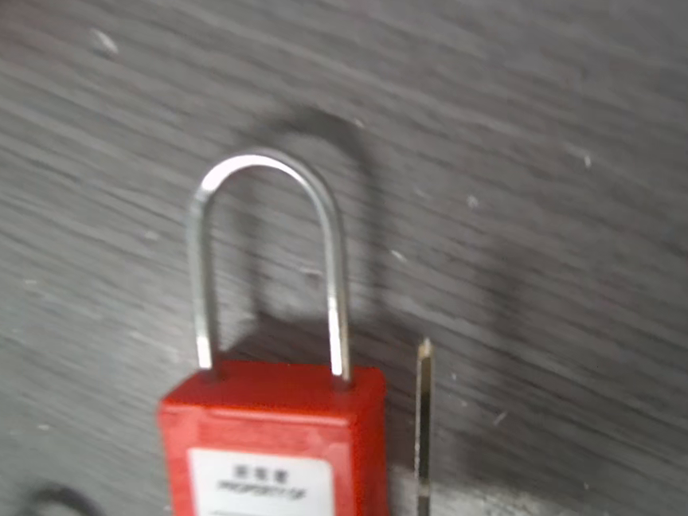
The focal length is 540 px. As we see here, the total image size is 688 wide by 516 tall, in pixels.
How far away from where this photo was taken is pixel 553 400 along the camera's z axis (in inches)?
3.92

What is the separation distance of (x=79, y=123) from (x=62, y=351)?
0.05 m

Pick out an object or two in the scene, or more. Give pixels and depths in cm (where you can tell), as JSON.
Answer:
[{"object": "key", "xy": [424, 445]}, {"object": "red padlock", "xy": [275, 494], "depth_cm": 9.9}]

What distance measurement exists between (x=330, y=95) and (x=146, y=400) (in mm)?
77

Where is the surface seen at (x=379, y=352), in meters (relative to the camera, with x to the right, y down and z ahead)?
(0.008, 0.018, 0.109)

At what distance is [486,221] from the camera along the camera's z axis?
3.82 inches

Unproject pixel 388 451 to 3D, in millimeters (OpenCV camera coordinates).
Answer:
(10, 39, 113)

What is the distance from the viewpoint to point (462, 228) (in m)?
0.10

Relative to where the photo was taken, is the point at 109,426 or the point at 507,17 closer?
the point at 507,17

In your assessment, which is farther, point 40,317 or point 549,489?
point 40,317

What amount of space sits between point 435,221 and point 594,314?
34mm

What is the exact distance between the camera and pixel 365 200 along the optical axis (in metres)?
0.10

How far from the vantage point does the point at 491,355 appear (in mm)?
102

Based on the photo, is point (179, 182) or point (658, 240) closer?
point (658, 240)

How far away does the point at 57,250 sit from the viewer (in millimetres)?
128

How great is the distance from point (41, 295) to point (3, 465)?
4.6 centimetres

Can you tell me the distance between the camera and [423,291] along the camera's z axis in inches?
4.08

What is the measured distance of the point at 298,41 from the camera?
0.10m
